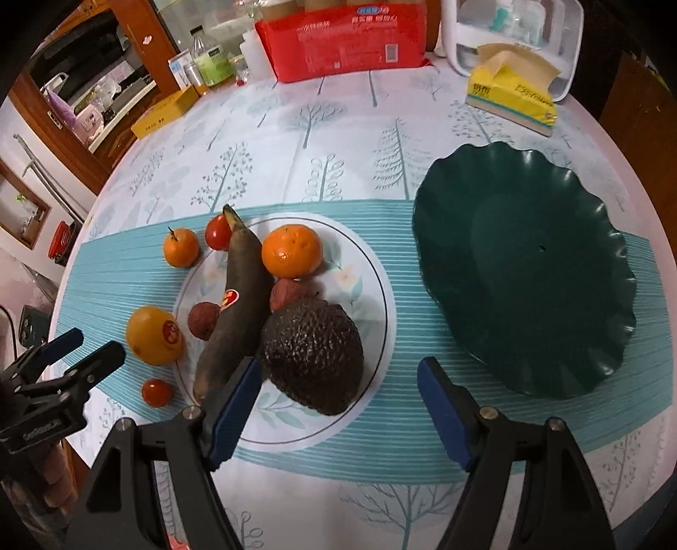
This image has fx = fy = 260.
If an object sitting exactly at the photo's centre swapped places with the yellow box near 172,108, which way would that object move, left or right?
left

If the tomato near 156,392 drifted to the right in the image, would it gain clearance from the dark avocado near 311,354?
no

Rotate the picture so its left edge becomes the top. Is the tomato near 156,392 now below or above the dark avocado near 311,354?
above

Is the strip of image to the left of the yellow box near 172,108 narrower than the strip to its right?
yes

